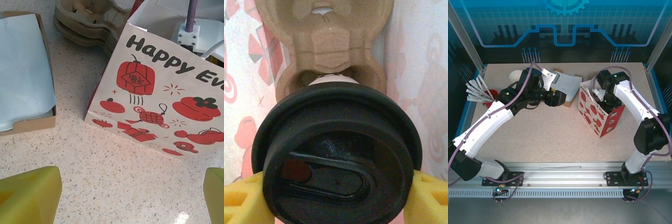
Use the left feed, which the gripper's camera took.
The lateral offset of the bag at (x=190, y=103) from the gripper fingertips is 6.6cm to the right.
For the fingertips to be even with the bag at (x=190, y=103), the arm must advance 15.0cm.
